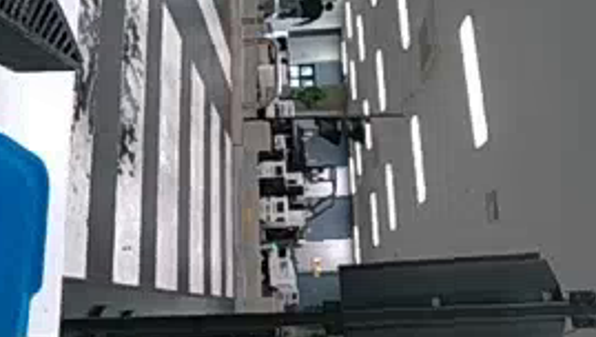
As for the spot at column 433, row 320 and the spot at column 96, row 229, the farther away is the spot at column 96, row 229.
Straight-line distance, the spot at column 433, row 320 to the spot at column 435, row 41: 5.0 meters.
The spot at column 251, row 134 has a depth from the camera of 7.5 meters.
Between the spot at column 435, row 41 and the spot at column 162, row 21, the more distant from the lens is the spot at column 435, row 41.
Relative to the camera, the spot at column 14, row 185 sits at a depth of 0.4 meters.
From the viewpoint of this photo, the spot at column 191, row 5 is 4.8 meters away.
